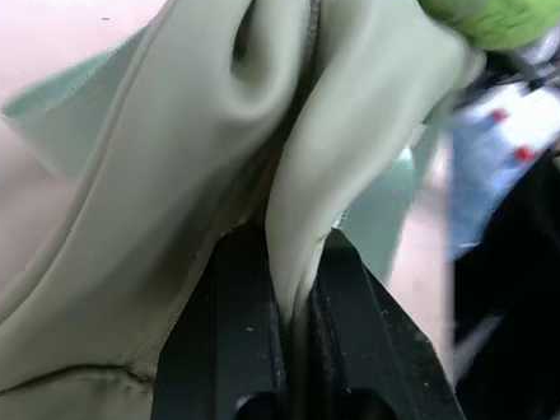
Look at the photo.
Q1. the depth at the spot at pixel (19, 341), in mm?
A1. roughly 76 mm

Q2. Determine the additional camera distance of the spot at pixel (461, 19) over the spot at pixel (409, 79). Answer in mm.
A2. roughly 23 mm

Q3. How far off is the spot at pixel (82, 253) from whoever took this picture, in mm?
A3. roughly 71 mm

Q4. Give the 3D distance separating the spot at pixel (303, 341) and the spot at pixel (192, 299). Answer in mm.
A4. roughly 16 mm

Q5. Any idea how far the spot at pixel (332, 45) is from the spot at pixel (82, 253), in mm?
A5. roughly 51 mm

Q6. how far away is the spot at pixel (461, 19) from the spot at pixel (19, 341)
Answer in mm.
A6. roughly 103 mm

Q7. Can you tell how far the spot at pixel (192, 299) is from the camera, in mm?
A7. roughly 64 mm

